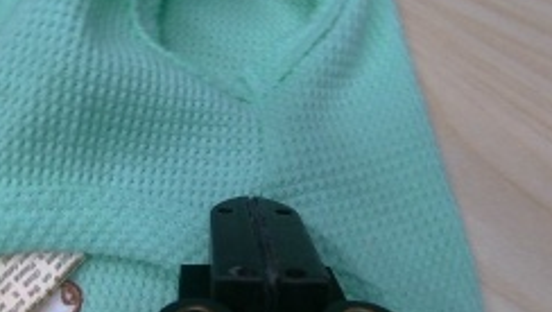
(1) What distance is point x=184, y=107 from the camera at?
(A) 0.118 meters
(B) 0.026 meters
(C) 0.056 meters
(D) 0.012 meters
Solution: (A) 0.118 meters
(2) Checking: how far is point x=324, y=84 from my camera right now?
(A) 0.029 meters
(B) 0.060 meters
(C) 0.124 meters
(D) 0.014 meters
Solution: (C) 0.124 meters
(3) Give me the depth of point x=184, y=175.
(A) 0.108 meters
(B) 0.880 meters
(C) 0.438 meters
(D) 0.218 meters
Solution: (A) 0.108 meters
(4) Does the gap between the lens and point x=392, y=206 exceed 0.08 meters?
(A) No
(B) Yes
Solution: (B) Yes
(5) What's the z-distance of point x=297, y=127 from the camera?
(A) 0.114 meters
(B) 0.053 meters
Solution: (A) 0.114 meters
(6) quick check: point x=521, y=227 or point x=403, y=252 closer to cam?
(A) point x=521, y=227
(B) point x=403, y=252
Solution: (B) point x=403, y=252
(7) Determine the distance from point x=324, y=84 to point x=184, y=107.
(A) 0.034 meters
(B) 0.016 meters
Solution: (A) 0.034 meters
